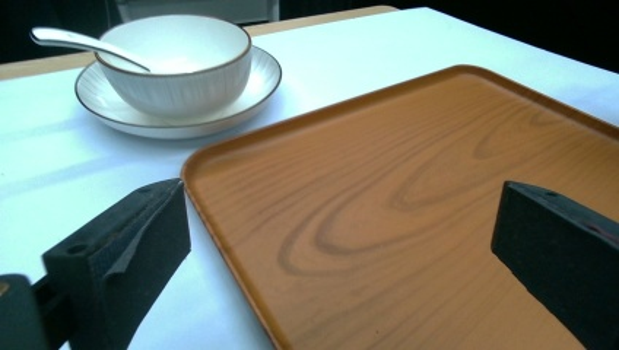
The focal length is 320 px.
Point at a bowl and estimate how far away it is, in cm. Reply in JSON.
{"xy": [194, 47], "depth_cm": 29.2}
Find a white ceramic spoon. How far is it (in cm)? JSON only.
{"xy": [48, 37], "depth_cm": 20.7}
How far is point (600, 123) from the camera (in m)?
0.32
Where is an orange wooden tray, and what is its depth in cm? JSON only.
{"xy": [345, 199], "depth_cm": 23.5}
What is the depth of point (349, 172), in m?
0.26
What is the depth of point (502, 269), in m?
0.20
